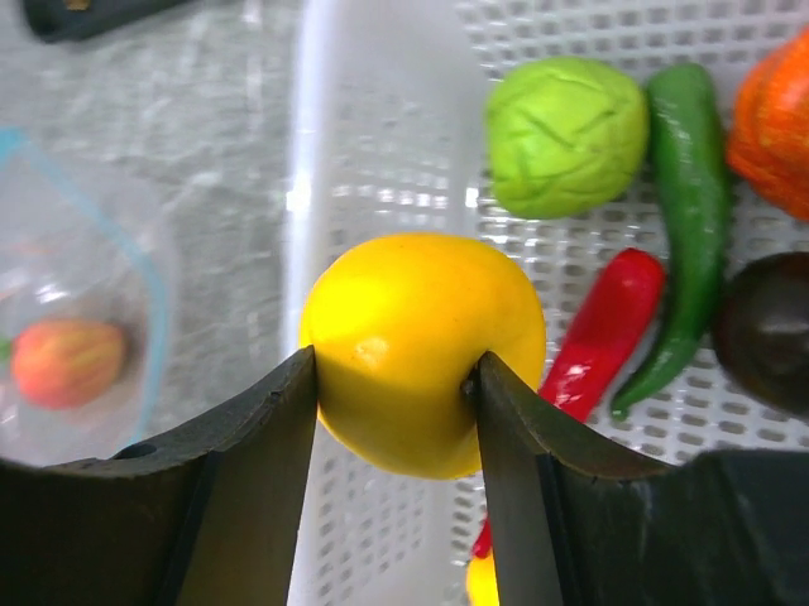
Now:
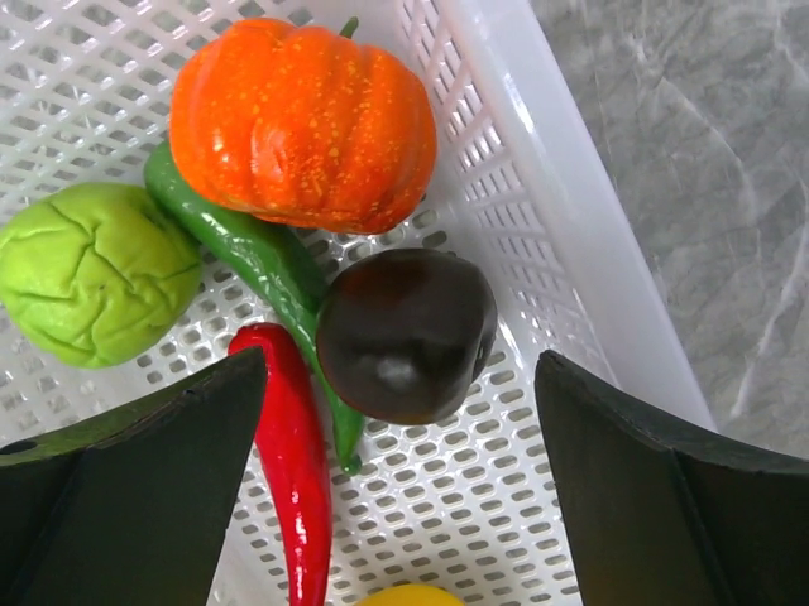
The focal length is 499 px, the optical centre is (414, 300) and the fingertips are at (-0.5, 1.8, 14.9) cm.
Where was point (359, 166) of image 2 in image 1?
out of view
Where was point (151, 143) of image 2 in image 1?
[661, 58]
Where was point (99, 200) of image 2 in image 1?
[629, 82]
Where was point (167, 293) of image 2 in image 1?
[616, 185]
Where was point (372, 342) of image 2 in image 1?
out of view
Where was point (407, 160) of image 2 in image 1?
out of view
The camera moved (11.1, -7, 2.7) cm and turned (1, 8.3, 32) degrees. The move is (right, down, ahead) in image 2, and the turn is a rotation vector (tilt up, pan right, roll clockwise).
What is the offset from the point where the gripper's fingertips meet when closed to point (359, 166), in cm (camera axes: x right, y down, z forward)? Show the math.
In image 1: out of view, so can't triangulate
Depth ≈ 13.3 cm
Right of the camera = (x - centre x) * depth / focal length = (359 - 414) * 13.3 / 499 = -1.5 cm
Down from the camera = (y - centre y) * depth / focal length = (166 - 300) * 13.3 / 499 = -3.6 cm
From the fingertips = (right, down, depth) - fingertips = (-1.5, -3.6, 13.3) - (-0.5, 1.8, 14.9) = (-1.0, -5.4, -1.6) cm
If I closed now, would that point be between the fingertips? no
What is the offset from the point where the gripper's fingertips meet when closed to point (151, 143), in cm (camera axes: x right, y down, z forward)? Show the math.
In image 1: (661, 58)
Lens distortion: small
Corrected for the turn = (661, 58) rotated by (-1, -8.3, -32) degrees = (426, 7)
Parallax in x = 426 - 151 = 275 px
Pixels from centre = 426 - 414 = 12 px
Depth = (focal length * move right - pixels from centre * move ahead) / parallax = (499 * 11.1 - 12 * 2.7) / 275 = (5538.9 - 32.4) / 275 = 5506.5 / 275 = 20.0 cm
Right of the camera ≈ -10.7 cm
Down from the camera ≈ -6.4 cm
From the fingertips = (right, down, depth) - fingertips = (-10.7, -6.4, 20.0) - (-0.5, 1.8, 14.9) = (-10.2, -8.2, 5.1) cm
If I closed now, would that point be between the fingertips? no
